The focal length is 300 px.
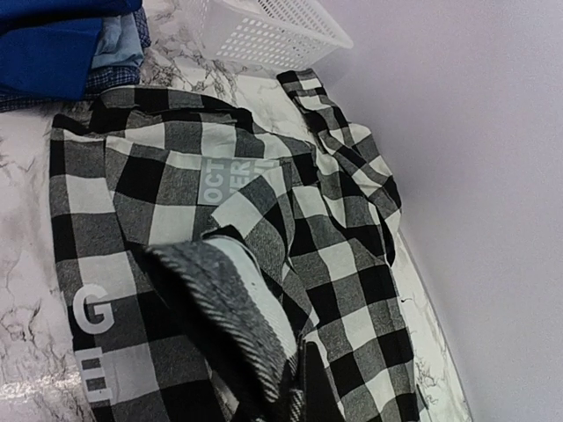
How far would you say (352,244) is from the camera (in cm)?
34.1

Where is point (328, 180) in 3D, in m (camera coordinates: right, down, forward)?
(0.071, -0.037, 0.393)

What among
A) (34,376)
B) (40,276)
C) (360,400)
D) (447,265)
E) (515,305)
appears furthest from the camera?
(447,265)

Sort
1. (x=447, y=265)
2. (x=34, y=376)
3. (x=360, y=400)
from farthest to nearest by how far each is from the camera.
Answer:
(x=447, y=265) > (x=360, y=400) > (x=34, y=376)

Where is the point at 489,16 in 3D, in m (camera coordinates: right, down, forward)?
(0.299, -0.267, 0.286)

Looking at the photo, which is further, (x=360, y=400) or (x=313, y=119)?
(x=313, y=119)

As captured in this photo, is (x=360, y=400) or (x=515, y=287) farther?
(x=515, y=287)

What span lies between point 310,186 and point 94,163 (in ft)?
0.79

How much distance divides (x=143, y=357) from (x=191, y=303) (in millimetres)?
154

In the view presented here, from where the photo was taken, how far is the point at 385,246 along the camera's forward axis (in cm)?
36.2

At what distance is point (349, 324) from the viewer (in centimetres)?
30.1

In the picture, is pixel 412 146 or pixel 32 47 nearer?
pixel 32 47

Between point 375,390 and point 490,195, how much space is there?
0.29 m

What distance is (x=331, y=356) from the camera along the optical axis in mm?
273

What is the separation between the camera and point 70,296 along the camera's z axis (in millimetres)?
173

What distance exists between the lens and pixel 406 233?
46.0cm

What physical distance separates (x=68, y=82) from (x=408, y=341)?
435 mm

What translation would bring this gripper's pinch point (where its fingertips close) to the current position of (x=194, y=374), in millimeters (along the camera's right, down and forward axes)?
(-57, 64, 93)

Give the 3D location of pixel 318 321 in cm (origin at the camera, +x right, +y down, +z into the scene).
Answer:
(4.3, 10.9, 28.0)

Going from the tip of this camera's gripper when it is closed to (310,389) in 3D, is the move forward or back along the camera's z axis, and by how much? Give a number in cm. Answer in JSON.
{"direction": "back", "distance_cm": 2.5}

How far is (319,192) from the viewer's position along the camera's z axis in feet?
1.21

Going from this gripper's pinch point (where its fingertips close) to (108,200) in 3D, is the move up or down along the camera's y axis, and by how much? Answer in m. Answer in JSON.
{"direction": "up", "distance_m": 0.058}

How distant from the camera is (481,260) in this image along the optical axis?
0.36 m

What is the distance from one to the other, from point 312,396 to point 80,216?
210 mm

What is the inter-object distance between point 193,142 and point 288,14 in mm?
407

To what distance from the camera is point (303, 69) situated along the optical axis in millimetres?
475

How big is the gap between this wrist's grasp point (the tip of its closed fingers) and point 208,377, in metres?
0.12
